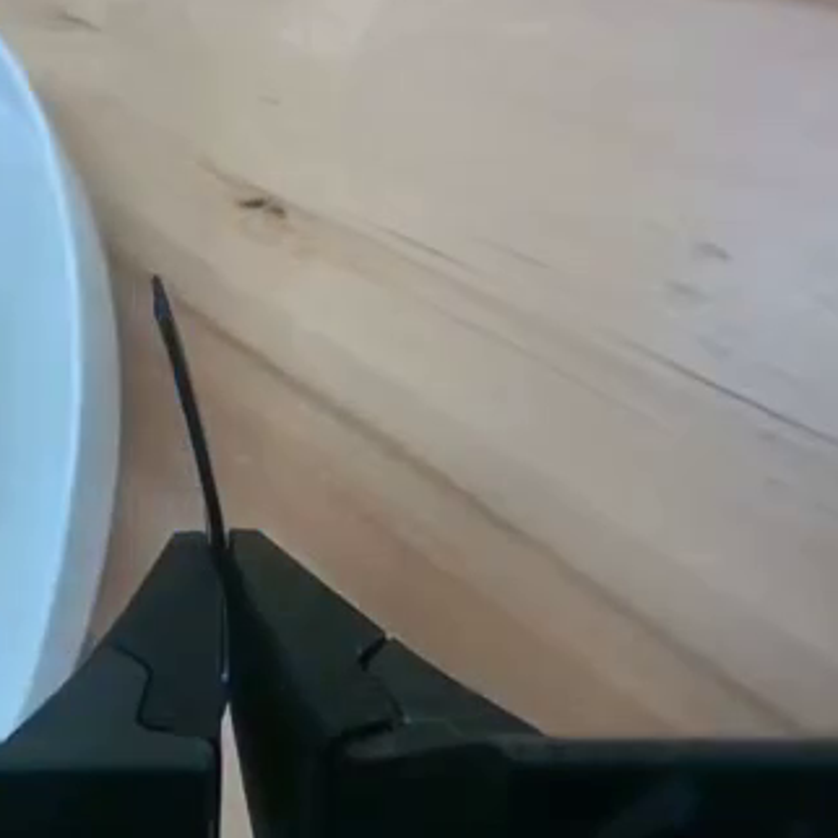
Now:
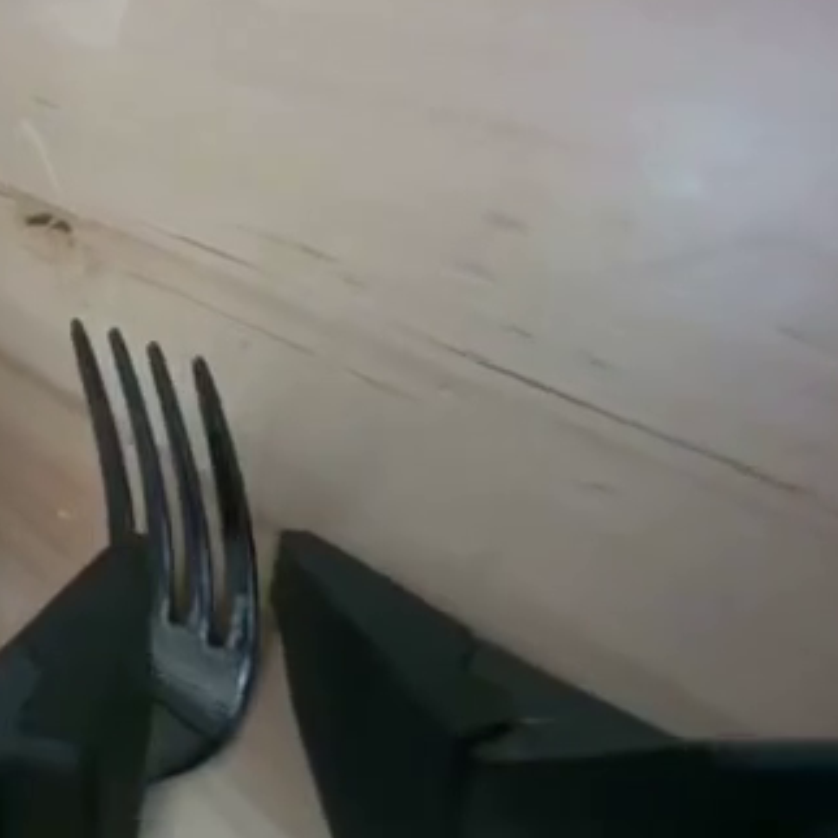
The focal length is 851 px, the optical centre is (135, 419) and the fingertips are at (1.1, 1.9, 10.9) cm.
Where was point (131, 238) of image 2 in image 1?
[347, 229]
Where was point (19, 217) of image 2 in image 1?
[233, 199]
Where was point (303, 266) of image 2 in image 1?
[513, 269]
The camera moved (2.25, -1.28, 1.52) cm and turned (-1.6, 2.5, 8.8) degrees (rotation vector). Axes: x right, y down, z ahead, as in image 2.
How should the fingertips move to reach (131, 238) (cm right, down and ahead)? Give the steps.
Same point in image 1: (347, 229)
Lens distortion: small
Corrected for the turn = (347, 229) rotated by (1.6, -2.5, -8.8) degrees = (276, 178)
Parallax in x = 276 - 131 = 145 px
Pixels from centre = 276 - 135 = 141 px
Depth = (focal length * move right - pixels from centre * move ahead) / parallax = (851 * 2.25 - 141 * 1.52) / 145 = (1914.75 - 214.32) / 145 = 1700.43 / 145 = 11.7 cm
Right of the camera = (x - centre x) * depth / focal length = (131 - 135) * 11.7 / 851 = -0.1 cm
Down from the camera = (y - centre y) * depth / focal length = (238 - 419) * 11.7 / 851 = -2.5 cm
Offset = (right, down, depth) - fingertips = (-0.1, -2.5, 11.7) - (1.1, 1.9, 10.9) = (-1.2, -4.4, 0.8) cm
Would the fingertips close on that exact spot? no
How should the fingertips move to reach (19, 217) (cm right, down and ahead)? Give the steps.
Same point in image 1: (233, 199)
Lens distortion: small
Corrected for the turn = (233, 199) rotated by (1.6, -2.5, -8.8) degrees = (160, 165)
Parallax in x = 160 - 19 = 141 px
Pixels from centre = 160 - 135 = 25 px
Depth = (focal length * move right - pixels from centre * move ahead) / parallax = (851 * 2.25 - 25 * 1.52) / 141 = (1914.75 - 38) / 141 = 1876.75 / 141 = 13.3 cm
Right of the camera = (x - centre x) * depth / focal length = (19 - 135) * 13.3 / 851 = -1.8 cm
Down from the camera = (y - centre y) * depth / focal length = (217 - 419) * 13.3 / 851 = -3.2 cm
Offset = (right, down, depth) - fingertips = (-1.8, -3.2, 13.3) - (1.1, 1.9, 10.9) = (-2.9, -5.1, 2.4) cm
Would the fingertips close on that exact spot? no
